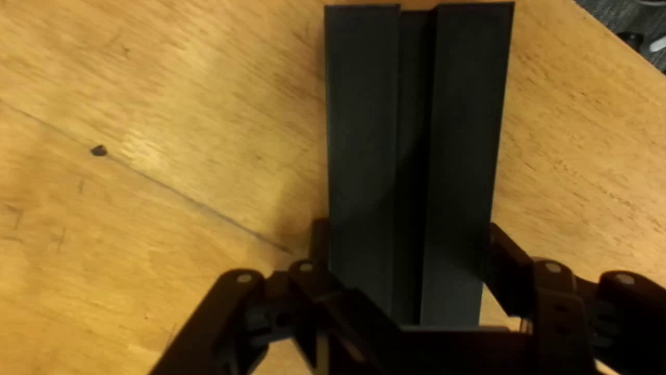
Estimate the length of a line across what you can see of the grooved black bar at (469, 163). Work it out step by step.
True size ≈ 2.5 cm
Edge pixels: (429, 162), (495, 165)
Size in pixels = √((495 − 429)² + (165 − 162)²) = 66 px
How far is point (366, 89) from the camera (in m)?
0.132
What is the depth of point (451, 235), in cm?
15.3
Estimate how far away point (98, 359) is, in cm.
17.6
